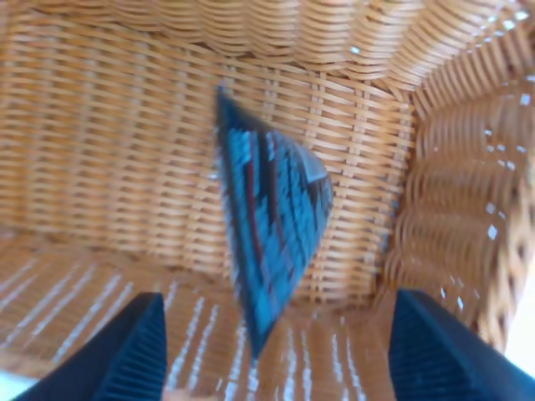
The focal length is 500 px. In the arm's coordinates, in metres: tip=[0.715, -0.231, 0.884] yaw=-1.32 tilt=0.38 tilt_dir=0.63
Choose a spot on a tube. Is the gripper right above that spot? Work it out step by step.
Tube: at (272, 225)
Going straight down, the gripper lands at: (301, 286)
Gap right in the image ≈ -0.009 m
Gap up in the image ≈ 0.022 m
Image right, in the arm's axes = (cos(yaw), sin(yaw)) = (cos(-1.32), sin(-1.32)) = (0.248, -0.969)
Image up, in the arm's axes = (-sin(yaw), cos(yaw)) = (0.969, 0.248)
Move = gap right × image right + gap up × image up = -0.009 × (0.248, -0.969) + 0.022 × (0.969, 0.248) = (0.019, 0.014) m
Goal = tip + move = (0.715, -0.231) + (0.019, 0.014) = (0.734, -0.217) m
Length of the move = √(0.019² + 0.014²) = 0.024 m
Lined up (within 0.02 m)? 0.024 ≥ 0.02, so no
